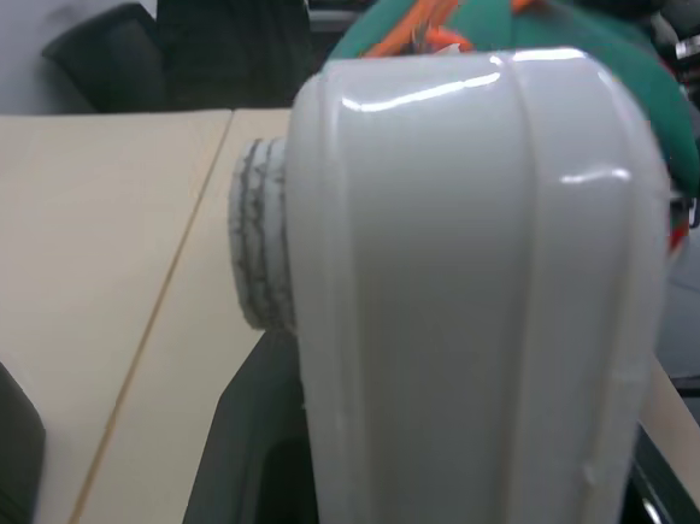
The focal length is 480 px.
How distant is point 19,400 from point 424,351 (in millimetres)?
319

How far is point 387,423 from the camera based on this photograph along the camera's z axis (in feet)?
0.208

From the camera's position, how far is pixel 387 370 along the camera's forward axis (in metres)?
0.062

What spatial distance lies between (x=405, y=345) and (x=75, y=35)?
1009 mm

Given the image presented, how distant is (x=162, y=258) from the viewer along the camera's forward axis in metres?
0.439

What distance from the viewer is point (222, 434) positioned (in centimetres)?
6.4

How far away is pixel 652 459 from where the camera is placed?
6.7cm

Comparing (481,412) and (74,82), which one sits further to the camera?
(74,82)

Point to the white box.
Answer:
(476, 302)

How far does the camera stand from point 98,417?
32.2cm

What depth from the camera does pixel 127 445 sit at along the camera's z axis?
310mm

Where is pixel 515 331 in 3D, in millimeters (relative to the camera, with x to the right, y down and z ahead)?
(21, 9, 61)

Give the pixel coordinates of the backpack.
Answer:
(559, 15)

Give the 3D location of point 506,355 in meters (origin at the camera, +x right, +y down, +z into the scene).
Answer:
(0.020, 0.012, 0.061)

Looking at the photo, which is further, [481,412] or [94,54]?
[94,54]

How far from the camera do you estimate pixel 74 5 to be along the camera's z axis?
0.831 metres

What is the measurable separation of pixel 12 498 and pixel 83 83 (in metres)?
0.803

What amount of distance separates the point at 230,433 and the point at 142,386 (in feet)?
1.034
